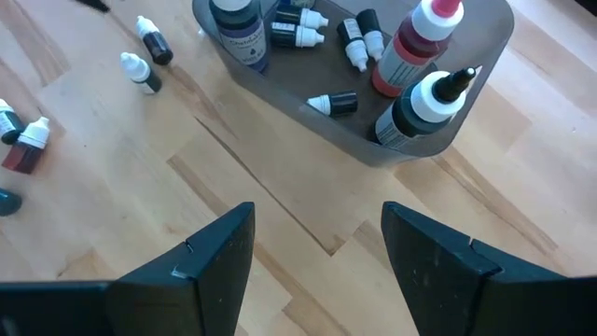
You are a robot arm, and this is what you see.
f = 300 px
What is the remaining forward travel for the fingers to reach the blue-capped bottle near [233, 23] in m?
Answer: That'd be 0.13 metres.
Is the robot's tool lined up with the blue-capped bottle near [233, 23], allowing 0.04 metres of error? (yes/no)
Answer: no
